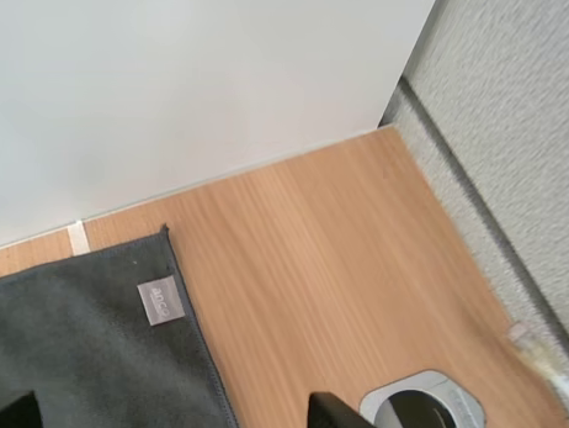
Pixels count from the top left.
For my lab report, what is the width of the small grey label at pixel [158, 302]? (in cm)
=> 2.4
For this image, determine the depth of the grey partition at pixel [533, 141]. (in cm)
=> 27.9
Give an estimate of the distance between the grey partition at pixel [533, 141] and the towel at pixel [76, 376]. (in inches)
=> 12.6
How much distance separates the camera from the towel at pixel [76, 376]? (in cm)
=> 31.5
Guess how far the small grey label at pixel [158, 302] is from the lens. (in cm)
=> 33.2
